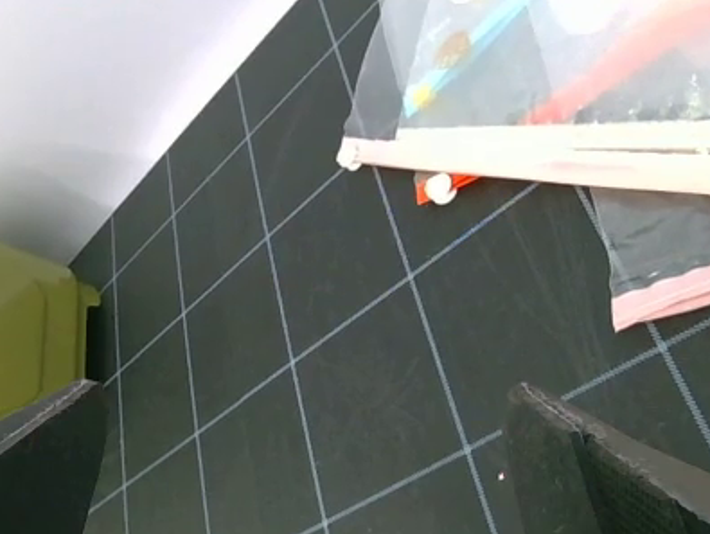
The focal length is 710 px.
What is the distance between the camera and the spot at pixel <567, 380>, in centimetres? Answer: 32.1 cm
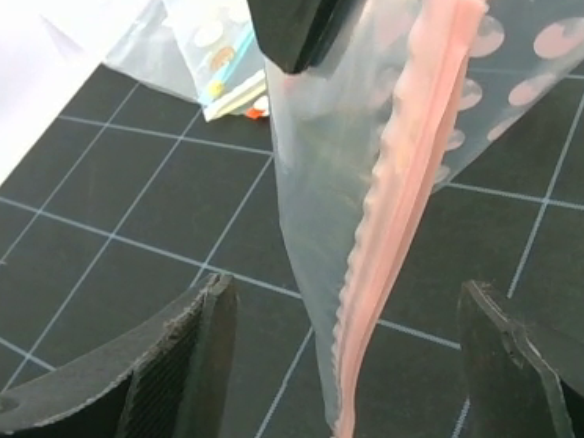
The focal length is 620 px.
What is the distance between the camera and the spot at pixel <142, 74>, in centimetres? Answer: 63.0 cm
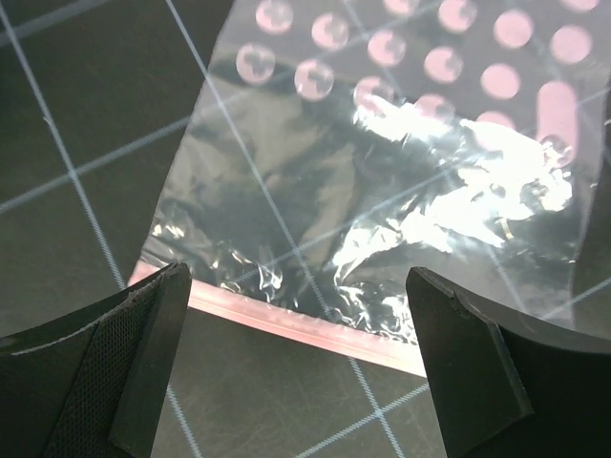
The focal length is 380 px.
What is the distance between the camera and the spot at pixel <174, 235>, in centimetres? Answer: 23.1 cm
